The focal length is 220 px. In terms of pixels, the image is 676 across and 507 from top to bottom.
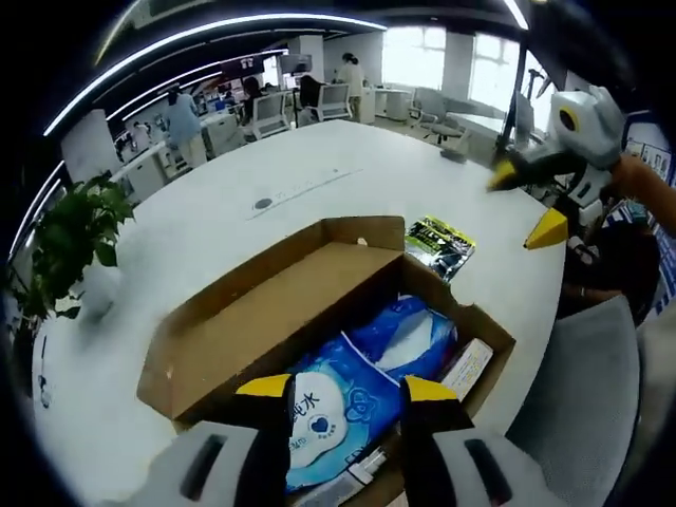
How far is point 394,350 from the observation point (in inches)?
8.02

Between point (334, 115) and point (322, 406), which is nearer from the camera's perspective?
point (322, 406)

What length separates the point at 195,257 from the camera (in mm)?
363

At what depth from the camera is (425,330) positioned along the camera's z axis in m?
0.211

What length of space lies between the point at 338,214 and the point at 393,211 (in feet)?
0.360

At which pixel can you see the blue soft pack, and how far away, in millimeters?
[359, 396], 178 millimeters

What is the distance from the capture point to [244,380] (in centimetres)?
16.1

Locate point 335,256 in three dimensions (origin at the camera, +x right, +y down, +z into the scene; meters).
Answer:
(-0.017, -0.026, 0.292)

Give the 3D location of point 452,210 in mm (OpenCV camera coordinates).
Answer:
(228, -142, 433)

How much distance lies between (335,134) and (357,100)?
9.380ft

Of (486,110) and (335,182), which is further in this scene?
(486,110)

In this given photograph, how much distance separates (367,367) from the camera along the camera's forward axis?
19.0 centimetres

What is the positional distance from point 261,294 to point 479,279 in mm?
328

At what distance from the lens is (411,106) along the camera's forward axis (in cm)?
332.5

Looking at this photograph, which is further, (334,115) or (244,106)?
(334,115)

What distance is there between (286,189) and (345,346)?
42.5 cm

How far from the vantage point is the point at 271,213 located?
43.1cm

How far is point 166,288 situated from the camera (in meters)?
0.316
